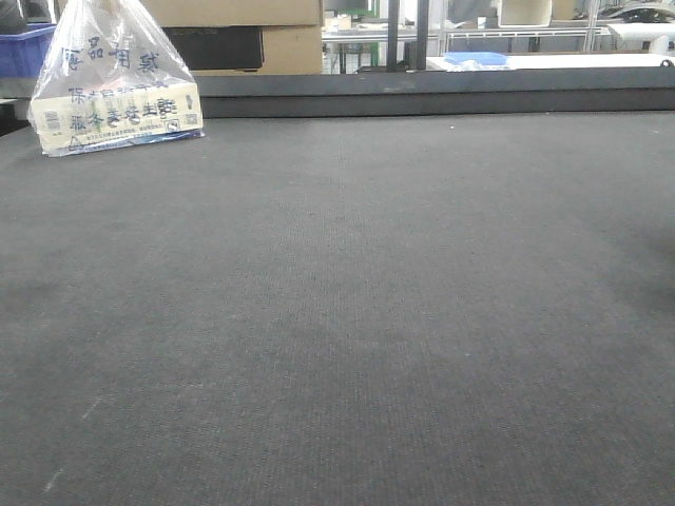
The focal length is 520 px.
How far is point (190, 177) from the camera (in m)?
0.659
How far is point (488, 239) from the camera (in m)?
0.467
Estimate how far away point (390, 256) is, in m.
0.439
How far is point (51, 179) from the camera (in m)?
0.667
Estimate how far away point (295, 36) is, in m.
0.991
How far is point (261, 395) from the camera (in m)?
0.283
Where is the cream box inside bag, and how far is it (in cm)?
(114, 118), 79.4 cm
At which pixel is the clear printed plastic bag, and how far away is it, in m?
(94, 91), 0.765 m
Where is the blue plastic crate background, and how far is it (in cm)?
(18, 58), 167.4 cm
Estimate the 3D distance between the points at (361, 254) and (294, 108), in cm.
63.1
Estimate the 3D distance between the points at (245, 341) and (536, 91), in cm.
85.6
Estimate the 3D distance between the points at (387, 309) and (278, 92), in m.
0.729
